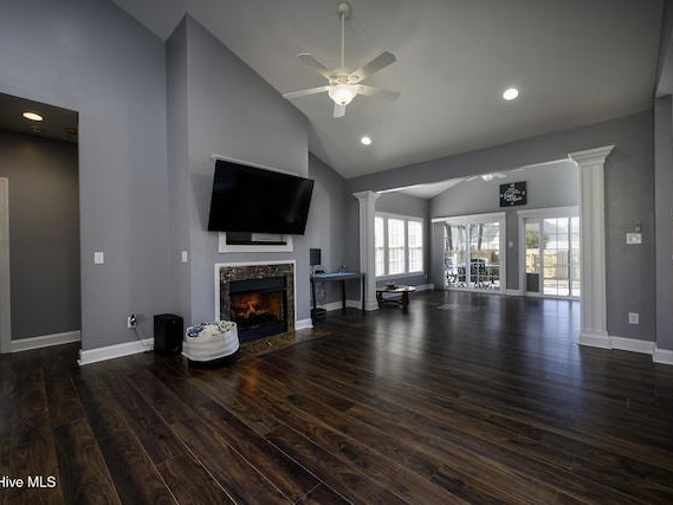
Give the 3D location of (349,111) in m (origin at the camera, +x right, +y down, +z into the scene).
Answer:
(0.17, -1.97, 4.40)

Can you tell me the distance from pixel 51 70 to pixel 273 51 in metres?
2.27

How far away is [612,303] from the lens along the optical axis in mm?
3655

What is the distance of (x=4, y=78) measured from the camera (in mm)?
2758

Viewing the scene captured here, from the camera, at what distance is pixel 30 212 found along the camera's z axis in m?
3.60

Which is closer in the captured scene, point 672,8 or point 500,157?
point 672,8

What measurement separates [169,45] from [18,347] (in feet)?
13.1

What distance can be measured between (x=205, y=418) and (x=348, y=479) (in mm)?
1130

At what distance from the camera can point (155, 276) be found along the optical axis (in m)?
3.67

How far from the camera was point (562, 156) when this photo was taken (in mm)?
3944

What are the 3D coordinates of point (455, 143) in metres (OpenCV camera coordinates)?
(1.71, -1.57, 4.57)

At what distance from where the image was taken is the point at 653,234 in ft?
11.2

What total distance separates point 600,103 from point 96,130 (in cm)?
542

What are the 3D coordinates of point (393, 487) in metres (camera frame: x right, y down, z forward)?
(0.27, 1.14, 1.52)

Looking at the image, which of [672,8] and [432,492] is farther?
[672,8]

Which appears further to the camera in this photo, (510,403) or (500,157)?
(500,157)

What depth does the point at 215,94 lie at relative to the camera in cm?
364

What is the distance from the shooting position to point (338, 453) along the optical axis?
70.0 inches

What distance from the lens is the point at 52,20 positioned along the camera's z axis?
301 cm

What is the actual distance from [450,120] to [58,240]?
205 inches

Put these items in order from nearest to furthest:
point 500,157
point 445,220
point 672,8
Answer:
1. point 672,8
2. point 500,157
3. point 445,220

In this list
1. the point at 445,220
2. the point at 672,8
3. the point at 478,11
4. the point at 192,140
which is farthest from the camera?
the point at 445,220

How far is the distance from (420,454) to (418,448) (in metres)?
0.05
